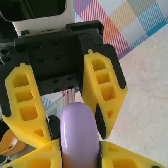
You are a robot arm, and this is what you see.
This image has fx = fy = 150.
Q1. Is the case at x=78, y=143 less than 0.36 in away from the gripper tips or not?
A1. No

